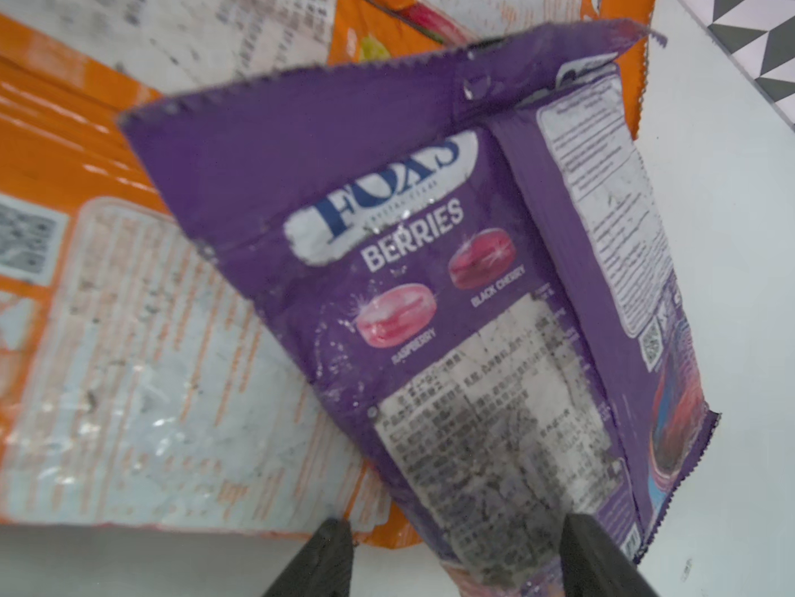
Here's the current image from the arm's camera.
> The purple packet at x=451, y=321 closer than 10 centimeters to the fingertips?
Yep
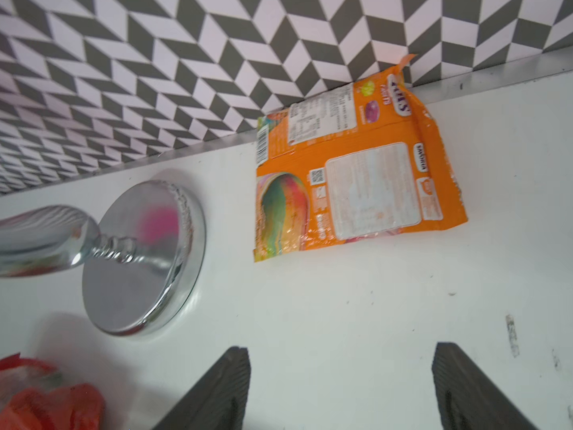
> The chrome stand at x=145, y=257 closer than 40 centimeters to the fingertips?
Yep
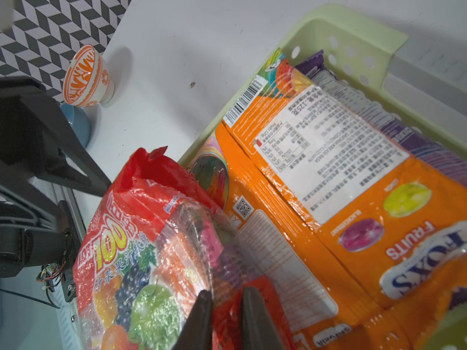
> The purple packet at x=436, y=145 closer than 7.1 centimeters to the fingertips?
Nope
